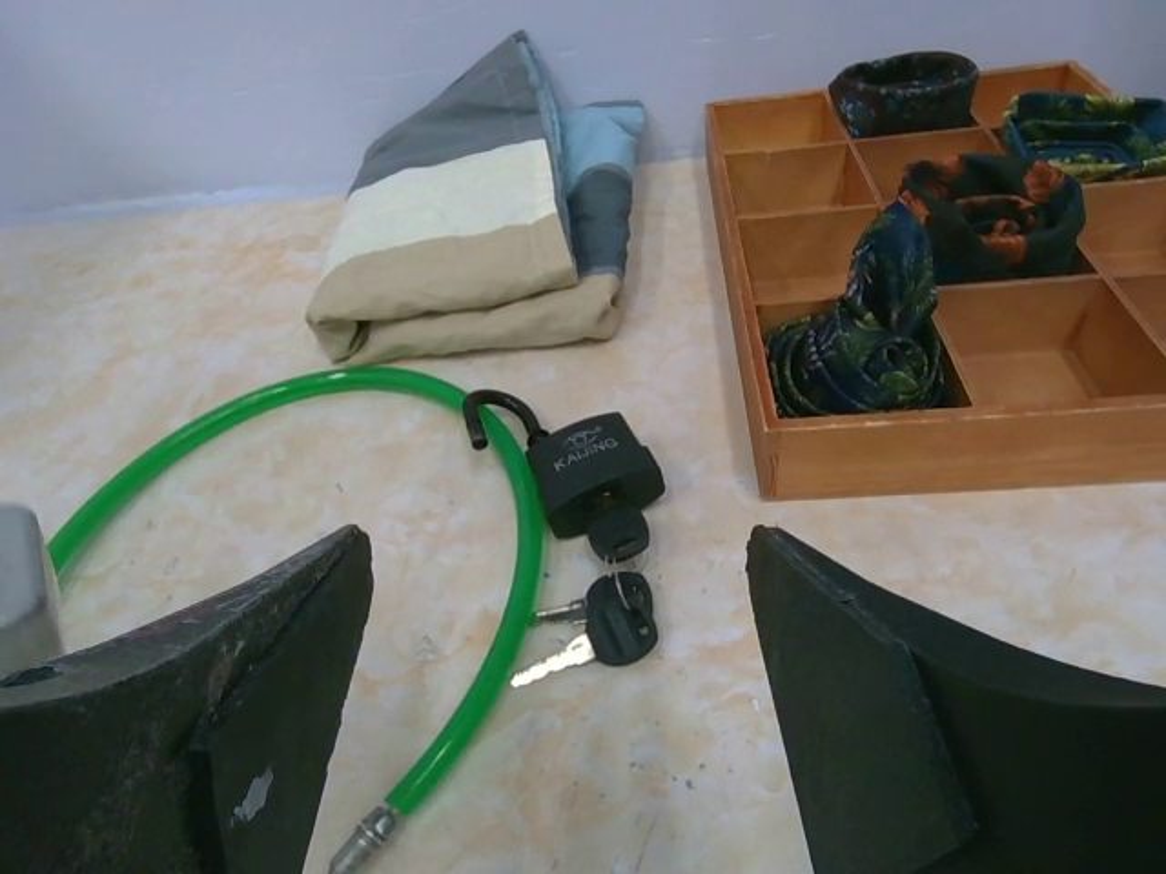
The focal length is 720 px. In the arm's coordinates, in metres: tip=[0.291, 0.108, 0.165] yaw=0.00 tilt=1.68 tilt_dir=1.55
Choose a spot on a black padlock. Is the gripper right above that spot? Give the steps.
Black padlock: at (596, 470)
Going straight down, the gripper lands at: (639, 804)
Gap right in the picture ≈ -0.008 m
Gap up in the picture ≈ 0.134 m
Picture right, in the arm's axes = (cos(yaw), sin(yaw)) = (cos(0.00), sin(0.00)) = (1.000, 0.000)
Picture up, in the arm's axes = (-sin(yaw), cos(yaw)) = (0.000, 1.000)
Move = gap right × picture right + gap up × picture up = -0.008 × (1.000, 0.000) + 0.134 × (0.000, 1.000) = (-0.008, 0.134) m
Goal = tip + move = (0.291, 0.108) + (-0.008, 0.134) = (0.283, 0.242) m
Distance to move = √((-0.008)² + 0.134²) = 0.134 m
Lined up (within 0.02 m)? 0.134 ≥ 0.02, so no
